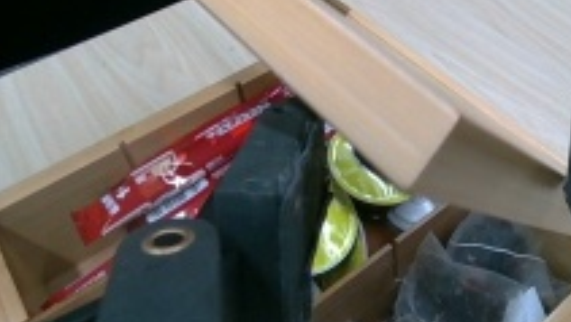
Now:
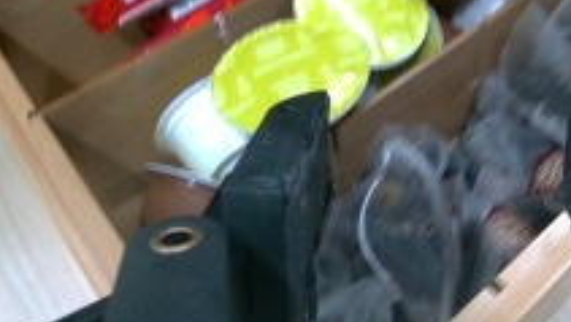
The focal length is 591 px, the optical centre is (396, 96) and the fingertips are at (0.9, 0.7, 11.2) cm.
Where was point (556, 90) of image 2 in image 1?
[452, 302]
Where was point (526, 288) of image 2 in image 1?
out of view
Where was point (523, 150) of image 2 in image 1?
out of view
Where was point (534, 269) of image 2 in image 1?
out of view
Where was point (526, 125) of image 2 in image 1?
out of view
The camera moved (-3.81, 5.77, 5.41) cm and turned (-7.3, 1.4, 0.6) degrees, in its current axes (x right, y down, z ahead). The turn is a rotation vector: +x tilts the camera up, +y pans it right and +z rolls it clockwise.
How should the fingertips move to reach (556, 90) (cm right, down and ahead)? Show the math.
In image 1: (452, 302)
Lens distortion: small
Corrected for the turn = (452, 302) rotated by (7.3, -1.4, -0.6) degrees = (437, 220)
Parallax in y = 220 − 90 = 130 px
Pixels from centre = 220 − 96 = 124 px
Depth = (focal length × move down − pixels from centre × move ahead) / parallax = (591 × 5.77 − 124 × 5.41) / 130 = (3410.07 − 670.84) / 130 = 2739.23 / 130 = 21.1 cm
Right of the camera = (x − centre x) × depth / focal length = (556 − 396) × 21.1 / 591 = 5.7 cm
Down from the camera = (y − centre y) × depth / focal length = (90 − 96) × 21.1 / 591 = -0.2 cm
From the fingertips = (right, down, depth) − fingertips = (5.7, -0.2, 21.1) − (0.9, 0.7, 11.2) = (4.8, -0.9, 9.9) cm
Between the fingers? no
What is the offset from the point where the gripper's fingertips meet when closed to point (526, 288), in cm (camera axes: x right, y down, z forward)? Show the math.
In image 1: out of view, so can't triangulate
Depth by eye ≈ 15.5 cm
Right of the camera = (x − centre x) × depth / focal length = (526 − 396) × 15.5 / 591 = 3.4 cm
Down from the camera = (y − centre y) × depth / focal length = (288 − 96) × 15.5 / 591 = 5.0 cm
From the fingertips = (right, down, depth) − fingertips = (3.4, 5.0, 15.5) − (0.9, 0.7, 11.2) = (2.5, 4.3, 4.3) cm
Between the fingers? no
